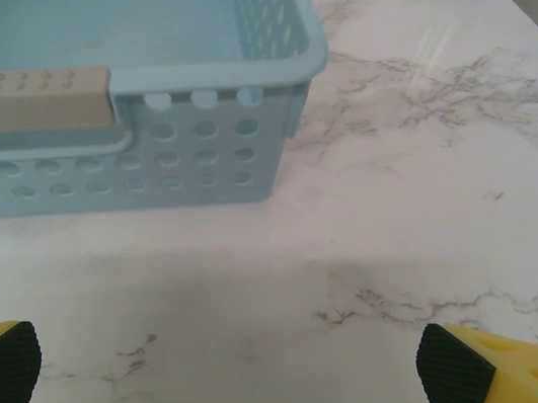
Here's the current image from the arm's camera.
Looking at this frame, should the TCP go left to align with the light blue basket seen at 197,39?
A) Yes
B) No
A)
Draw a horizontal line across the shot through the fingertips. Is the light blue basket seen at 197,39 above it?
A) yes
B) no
A)
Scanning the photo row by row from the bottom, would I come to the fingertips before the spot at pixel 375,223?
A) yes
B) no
A)
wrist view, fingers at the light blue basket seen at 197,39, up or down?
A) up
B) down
A)
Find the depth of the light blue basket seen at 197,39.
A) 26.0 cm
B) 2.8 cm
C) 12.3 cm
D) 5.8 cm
A)
